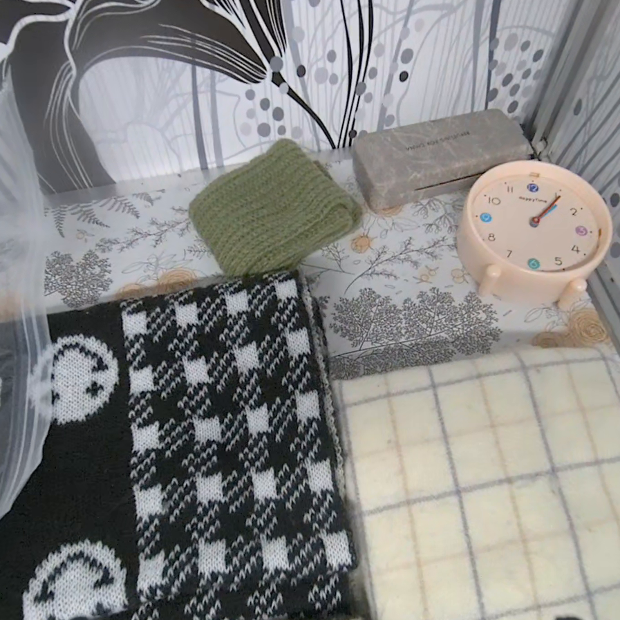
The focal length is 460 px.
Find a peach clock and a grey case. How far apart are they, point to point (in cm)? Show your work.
Peach clock: at (535, 240), depth ≈ 40.0 cm
Grey case: at (437, 154), depth ≈ 43.7 cm
Offset across the image ≈ 11.4 cm
Depth offset = 43.7 − 40.0 = 3.7 cm
Straight-line distance = √(offset across the image² + depth offset²) = √(11.4² + 3.7²) = 12.0 cm
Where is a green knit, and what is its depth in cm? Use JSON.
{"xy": [277, 207], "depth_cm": 39.9}
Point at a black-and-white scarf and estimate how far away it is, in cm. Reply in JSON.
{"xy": [211, 453], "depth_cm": 31.7}
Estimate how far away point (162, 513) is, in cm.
29.7
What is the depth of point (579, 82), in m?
0.477
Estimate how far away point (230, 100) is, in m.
0.452
